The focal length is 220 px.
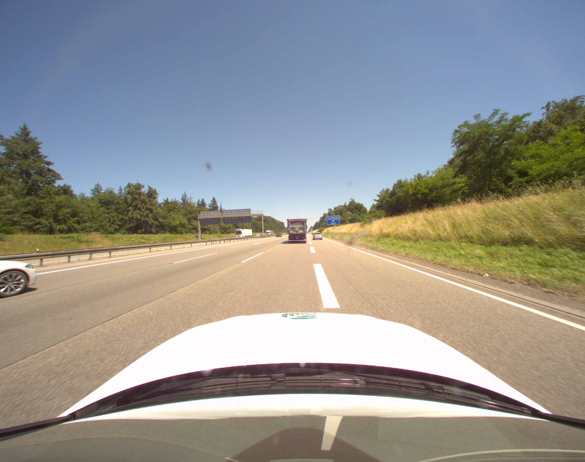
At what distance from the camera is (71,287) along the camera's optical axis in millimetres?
6546

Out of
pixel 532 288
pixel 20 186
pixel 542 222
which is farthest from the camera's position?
pixel 20 186

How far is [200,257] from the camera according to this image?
14.3 m

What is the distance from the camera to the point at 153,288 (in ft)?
20.7

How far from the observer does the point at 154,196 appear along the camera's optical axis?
7030 centimetres

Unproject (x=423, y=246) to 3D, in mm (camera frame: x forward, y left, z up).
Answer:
(12342, -7167, -942)

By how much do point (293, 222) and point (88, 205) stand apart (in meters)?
62.4

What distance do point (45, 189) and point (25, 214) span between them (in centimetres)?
672

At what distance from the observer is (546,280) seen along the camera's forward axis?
17.3 ft

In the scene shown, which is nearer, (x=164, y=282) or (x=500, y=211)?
(x=164, y=282)

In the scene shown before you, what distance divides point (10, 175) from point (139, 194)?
80.2 feet

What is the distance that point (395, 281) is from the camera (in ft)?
21.5

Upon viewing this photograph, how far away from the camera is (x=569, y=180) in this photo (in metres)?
16.0

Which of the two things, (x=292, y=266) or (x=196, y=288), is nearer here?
(x=196, y=288)

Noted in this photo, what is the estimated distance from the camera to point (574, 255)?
5.84 meters

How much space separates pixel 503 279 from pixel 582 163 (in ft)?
62.5

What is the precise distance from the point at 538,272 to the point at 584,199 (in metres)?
3.67

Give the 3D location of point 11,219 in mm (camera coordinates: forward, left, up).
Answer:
(41249, 53676, 1914)

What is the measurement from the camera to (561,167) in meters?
16.3

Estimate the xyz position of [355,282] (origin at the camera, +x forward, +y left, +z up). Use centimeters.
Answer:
(646, -175, -155)

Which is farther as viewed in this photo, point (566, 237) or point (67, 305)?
point (566, 237)

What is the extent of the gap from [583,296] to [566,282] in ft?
1.97

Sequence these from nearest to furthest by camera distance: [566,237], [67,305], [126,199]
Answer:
[67,305] < [566,237] < [126,199]
